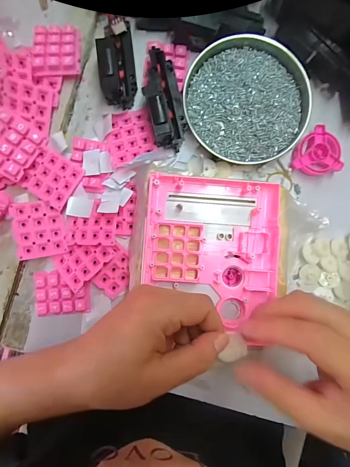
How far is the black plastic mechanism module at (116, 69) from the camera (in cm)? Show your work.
Opposite edges: (122, 20), (132, 107)
Actual span ≈ 9.4 cm
Span in the image = sqrt((132 - 122)^2 + (107 - 20)^2) = 88 px
Focal length ≈ 260 px
Distance from the camera = focal length * actual span / span in the image = 260 * 9.4 / 88 = 27.8 cm
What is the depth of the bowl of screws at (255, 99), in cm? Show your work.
Opposite edges: (246, 33), (246, 165)
Actual span ≈ 14.7 cm
Span in the image = 165 - 33 = 132 px
Distance from the camera = focal length * actual span / span in the image = 260 * 14.7 / 132 = 29.0 cm
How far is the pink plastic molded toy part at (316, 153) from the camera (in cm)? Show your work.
Opposite edges: (289, 163), (344, 163)
Actual span ≈ 6.2 cm
Span in the image = 344 - 289 = 55 px
Distance from the camera = focal length * actual span / span in the image = 260 * 6.2 / 55 = 29.3 cm
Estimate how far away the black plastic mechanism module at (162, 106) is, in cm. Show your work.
Opposite edges: (150, 48), (177, 152)
Actual span ≈ 11.5 cm
Span in the image = sqrt((177 - 150)^2 + (152 - 48)^2) = 107 px
Distance from the camera = focal length * actual span / span in the image = 260 * 11.5 / 107 = 27.9 cm
